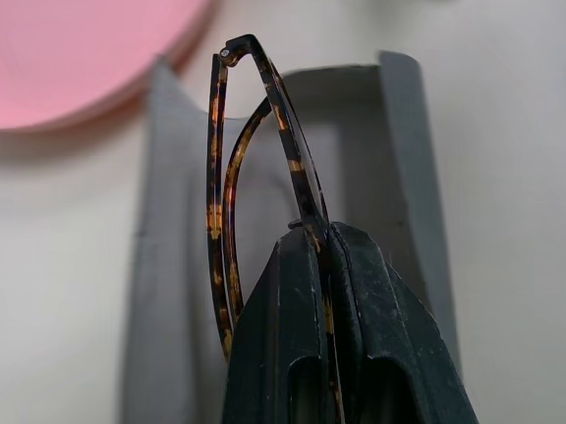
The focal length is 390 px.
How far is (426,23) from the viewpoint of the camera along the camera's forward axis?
0.169m

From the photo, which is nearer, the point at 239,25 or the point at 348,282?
the point at 348,282

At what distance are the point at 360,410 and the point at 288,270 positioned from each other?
2.6 centimetres

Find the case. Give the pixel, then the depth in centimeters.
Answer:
(402,154), 14.5 centimeters

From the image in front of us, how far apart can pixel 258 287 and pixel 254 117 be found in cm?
7.1

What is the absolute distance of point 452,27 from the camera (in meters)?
0.166

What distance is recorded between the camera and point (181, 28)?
7.12 inches

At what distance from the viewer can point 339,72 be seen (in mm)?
167

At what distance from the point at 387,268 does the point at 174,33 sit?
178mm

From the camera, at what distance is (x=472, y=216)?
0.452ft

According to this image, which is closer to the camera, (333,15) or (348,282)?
(348,282)

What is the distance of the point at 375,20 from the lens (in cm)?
17.6

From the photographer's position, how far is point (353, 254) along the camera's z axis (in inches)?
2.98

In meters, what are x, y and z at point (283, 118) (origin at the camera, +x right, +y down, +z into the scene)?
(0.000, -0.025, 0.104)

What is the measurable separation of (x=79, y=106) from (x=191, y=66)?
0.183ft

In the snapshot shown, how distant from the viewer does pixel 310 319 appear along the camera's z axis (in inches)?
2.47

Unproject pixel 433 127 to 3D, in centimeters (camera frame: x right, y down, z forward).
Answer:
(5.9, -3.3, 15.0)

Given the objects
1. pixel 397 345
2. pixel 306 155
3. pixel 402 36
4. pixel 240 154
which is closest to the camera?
pixel 397 345
